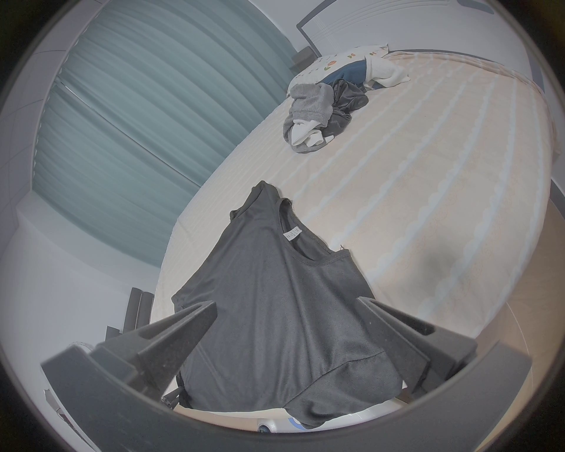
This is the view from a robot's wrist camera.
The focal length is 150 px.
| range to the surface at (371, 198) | 22.3cm |
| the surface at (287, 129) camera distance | 45.1cm |
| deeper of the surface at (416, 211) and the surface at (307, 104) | the surface at (307, 104) |
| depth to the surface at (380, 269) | 17.1cm |
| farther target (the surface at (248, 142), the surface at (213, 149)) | the surface at (213, 149) |
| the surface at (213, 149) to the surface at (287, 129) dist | 124.3cm |
